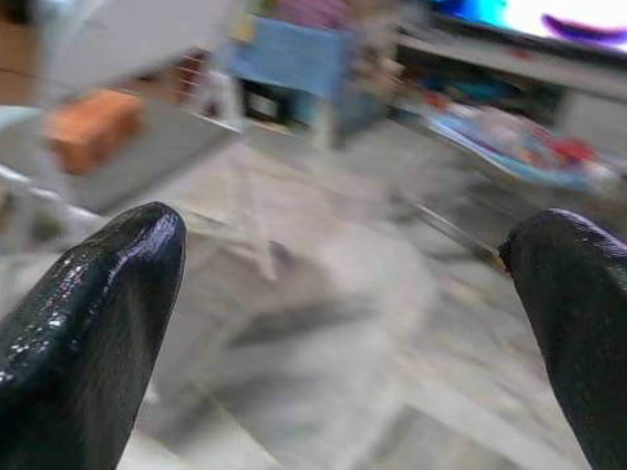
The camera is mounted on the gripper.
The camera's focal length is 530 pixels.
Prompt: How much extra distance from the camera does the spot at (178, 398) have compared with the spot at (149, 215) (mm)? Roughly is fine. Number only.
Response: 882

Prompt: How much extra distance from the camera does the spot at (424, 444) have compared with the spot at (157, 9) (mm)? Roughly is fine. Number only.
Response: 264

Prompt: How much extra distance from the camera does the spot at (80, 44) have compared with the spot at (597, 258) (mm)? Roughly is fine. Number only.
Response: 520

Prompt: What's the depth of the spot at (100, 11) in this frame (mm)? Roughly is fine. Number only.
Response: 581

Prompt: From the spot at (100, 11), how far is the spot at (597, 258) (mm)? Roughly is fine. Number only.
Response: 636

